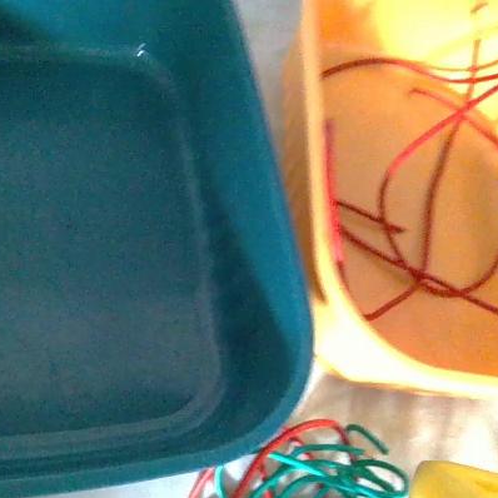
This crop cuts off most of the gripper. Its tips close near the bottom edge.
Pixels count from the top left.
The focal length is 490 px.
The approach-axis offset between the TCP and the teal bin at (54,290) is 13.8 cm.
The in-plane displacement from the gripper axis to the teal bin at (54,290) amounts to 6.0 cm to the left and 2.2 cm down.
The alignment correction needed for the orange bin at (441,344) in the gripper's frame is 13.5 cm to the right and 6.0 cm down.
